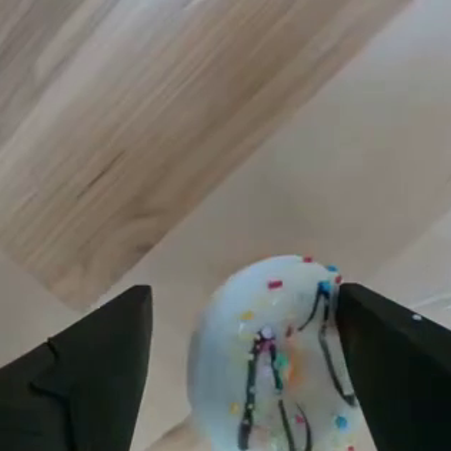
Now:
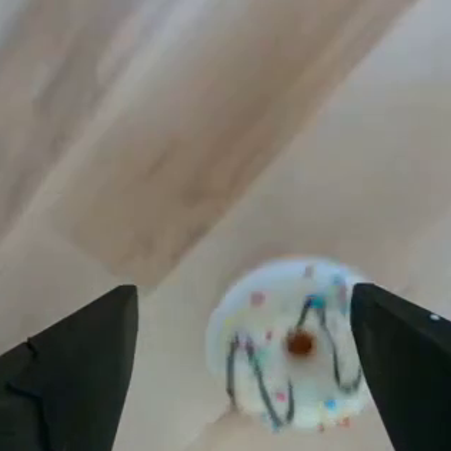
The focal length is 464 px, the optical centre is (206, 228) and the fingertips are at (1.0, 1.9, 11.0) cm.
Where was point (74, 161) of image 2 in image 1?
[9, 160]
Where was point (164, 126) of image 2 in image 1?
[115, 124]
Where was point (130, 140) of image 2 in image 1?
[74, 139]
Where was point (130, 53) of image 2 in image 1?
[76, 46]
